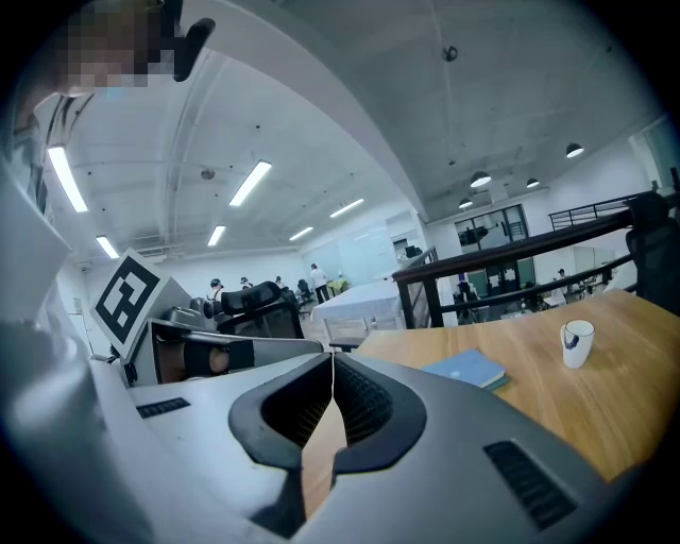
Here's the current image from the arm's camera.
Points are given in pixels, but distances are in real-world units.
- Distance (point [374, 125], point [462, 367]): 162 centimetres
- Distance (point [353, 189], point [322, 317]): 432 centimetres
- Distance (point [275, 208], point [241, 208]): 102 centimetres
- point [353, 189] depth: 469 centimetres
